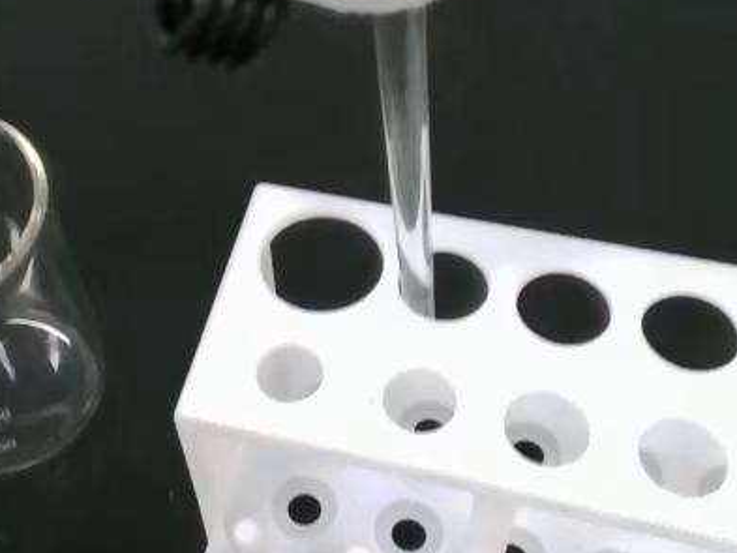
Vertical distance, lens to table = 32.4 cm
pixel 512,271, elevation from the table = 8.6 cm
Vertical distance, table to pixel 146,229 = 0.0 cm
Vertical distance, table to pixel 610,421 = 8.7 cm
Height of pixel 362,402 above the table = 8.7 cm
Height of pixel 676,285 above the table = 8.6 cm
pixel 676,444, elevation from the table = 7.2 cm
